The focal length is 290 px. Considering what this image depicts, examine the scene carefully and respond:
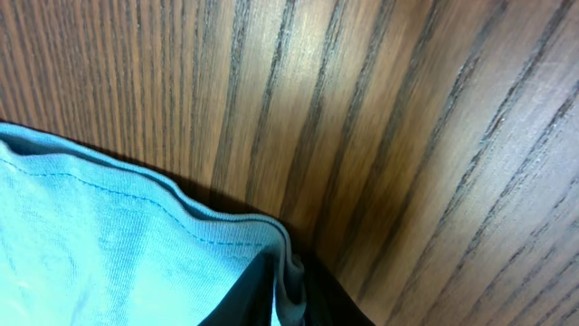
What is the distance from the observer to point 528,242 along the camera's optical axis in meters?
0.072

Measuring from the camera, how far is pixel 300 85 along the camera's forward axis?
0.069 metres

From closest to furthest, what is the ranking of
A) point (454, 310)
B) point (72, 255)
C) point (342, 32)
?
1. point (342, 32)
2. point (454, 310)
3. point (72, 255)

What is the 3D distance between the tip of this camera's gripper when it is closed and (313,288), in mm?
27

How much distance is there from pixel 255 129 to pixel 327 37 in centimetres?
2.9

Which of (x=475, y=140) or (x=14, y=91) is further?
(x=14, y=91)

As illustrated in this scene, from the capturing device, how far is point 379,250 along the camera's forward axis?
8.4 cm

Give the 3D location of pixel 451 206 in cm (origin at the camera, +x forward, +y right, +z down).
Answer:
(7.3, 4.1, 1.1)

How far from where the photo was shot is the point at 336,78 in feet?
0.218

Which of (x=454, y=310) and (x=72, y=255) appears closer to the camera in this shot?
(x=454, y=310)

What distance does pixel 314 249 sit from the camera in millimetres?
90

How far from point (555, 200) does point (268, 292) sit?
0.235 feet

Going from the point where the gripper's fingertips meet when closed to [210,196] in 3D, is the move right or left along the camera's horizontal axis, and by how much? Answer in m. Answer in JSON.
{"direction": "left", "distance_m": 0.023}

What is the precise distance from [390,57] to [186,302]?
110 millimetres

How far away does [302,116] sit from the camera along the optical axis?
7.2 centimetres

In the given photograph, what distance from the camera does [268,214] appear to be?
0.290 feet

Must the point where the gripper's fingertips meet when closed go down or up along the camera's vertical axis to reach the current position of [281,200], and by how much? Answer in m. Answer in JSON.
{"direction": "up", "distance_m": 0.024}

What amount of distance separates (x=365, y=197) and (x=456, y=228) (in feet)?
0.079

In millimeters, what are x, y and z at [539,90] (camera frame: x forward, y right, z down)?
(58, 50, -14)

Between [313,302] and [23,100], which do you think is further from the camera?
[23,100]

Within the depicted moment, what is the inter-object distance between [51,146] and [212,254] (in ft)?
0.212

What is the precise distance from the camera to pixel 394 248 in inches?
3.24

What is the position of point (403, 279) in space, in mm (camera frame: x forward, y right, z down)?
(86, 35, 35)

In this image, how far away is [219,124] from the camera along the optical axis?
0.260 feet

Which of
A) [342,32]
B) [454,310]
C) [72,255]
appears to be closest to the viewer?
[342,32]

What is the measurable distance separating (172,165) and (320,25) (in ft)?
0.190

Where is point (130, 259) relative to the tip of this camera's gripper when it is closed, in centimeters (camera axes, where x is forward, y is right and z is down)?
(1.5, -5.9, 0.2)
